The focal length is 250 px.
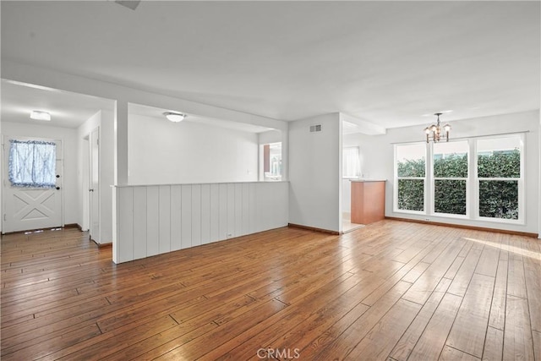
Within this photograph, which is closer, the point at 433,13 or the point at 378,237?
the point at 433,13

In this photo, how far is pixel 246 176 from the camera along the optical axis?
780 cm

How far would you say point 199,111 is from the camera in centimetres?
457

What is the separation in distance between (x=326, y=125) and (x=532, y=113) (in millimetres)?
4079

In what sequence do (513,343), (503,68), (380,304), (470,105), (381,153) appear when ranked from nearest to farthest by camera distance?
(513,343) < (380,304) < (503,68) < (470,105) < (381,153)

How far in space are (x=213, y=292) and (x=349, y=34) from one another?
9.53 feet

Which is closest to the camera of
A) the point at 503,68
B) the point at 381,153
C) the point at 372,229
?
the point at 503,68

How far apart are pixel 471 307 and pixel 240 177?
6071 mm

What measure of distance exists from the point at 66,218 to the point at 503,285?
27.5 feet

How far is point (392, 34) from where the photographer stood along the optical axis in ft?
7.59

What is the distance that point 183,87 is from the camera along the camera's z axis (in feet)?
12.3

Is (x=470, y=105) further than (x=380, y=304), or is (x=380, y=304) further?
(x=470, y=105)

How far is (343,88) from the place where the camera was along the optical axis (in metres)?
3.80

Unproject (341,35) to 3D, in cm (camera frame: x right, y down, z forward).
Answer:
(66, -134, 233)

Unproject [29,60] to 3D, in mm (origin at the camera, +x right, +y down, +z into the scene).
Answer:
(-2676, -1331, 2812)

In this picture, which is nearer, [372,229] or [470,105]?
[470,105]

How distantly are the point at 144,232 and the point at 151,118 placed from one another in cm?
298

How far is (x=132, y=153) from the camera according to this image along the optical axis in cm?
549

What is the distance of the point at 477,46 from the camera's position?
8.33 feet

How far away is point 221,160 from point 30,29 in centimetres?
503

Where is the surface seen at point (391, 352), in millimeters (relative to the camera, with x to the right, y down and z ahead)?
(853, 1213, 1784)

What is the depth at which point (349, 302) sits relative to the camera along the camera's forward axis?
8.20 ft

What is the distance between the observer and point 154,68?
306 cm
